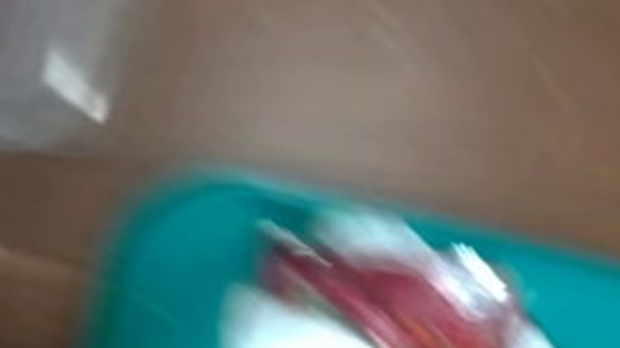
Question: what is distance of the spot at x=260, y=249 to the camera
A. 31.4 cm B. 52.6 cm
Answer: A

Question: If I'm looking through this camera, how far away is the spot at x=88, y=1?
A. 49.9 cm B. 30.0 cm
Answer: B

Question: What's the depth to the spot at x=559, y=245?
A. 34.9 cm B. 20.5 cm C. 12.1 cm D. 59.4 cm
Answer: A

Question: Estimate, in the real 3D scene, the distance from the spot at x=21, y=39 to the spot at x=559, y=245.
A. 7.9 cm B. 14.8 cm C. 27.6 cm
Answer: C

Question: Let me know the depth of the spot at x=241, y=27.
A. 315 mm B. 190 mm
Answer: A

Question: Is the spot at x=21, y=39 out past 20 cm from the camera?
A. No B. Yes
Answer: B

